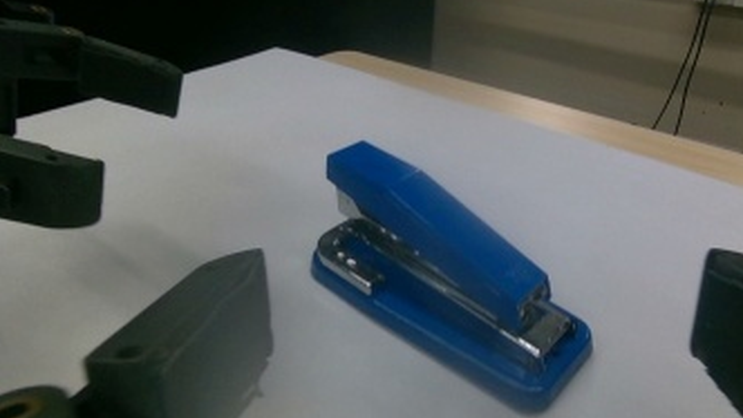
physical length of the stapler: 13 cm
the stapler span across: 6 cm
